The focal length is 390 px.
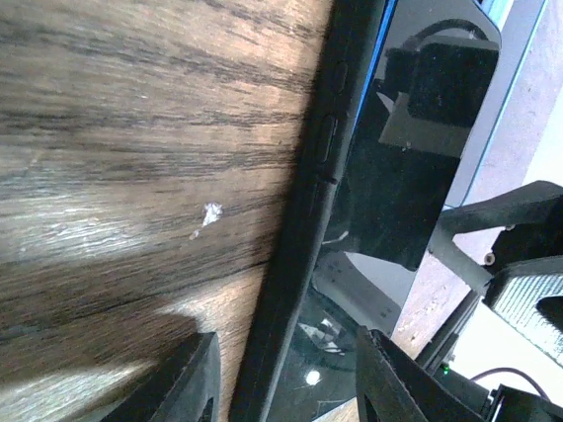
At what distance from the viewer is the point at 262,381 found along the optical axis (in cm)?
11.1

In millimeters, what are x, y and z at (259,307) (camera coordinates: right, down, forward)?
(-6, 27, 110)

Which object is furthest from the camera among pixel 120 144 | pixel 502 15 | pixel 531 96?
pixel 531 96

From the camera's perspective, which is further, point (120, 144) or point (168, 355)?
point (168, 355)

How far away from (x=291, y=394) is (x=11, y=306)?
0.088 m

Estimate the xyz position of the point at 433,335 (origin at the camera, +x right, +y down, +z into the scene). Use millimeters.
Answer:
(167, 137, 421)

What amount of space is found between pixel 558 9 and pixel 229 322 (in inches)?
15.24

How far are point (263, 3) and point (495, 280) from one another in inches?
4.34

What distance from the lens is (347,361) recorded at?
14.1 centimetres

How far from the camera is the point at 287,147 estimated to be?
95mm

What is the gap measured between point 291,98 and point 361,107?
1.6 centimetres

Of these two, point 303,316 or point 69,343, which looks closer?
point 69,343

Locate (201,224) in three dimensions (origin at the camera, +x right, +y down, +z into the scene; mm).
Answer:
(-17, 3, 81)

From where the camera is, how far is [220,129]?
0.076m

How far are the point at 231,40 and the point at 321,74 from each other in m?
0.030

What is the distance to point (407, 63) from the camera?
0.320 feet

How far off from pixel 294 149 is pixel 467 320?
64.9 centimetres

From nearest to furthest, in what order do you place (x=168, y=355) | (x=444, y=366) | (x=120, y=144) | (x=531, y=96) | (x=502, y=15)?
(x=120, y=144) → (x=168, y=355) → (x=502, y=15) → (x=531, y=96) → (x=444, y=366)

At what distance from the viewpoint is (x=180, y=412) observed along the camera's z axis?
0.208 ft

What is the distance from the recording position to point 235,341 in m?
0.108

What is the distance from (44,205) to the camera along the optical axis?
5.5 centimetres

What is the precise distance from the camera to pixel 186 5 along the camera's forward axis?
2.42 inches

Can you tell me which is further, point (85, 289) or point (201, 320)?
point (201, 320)
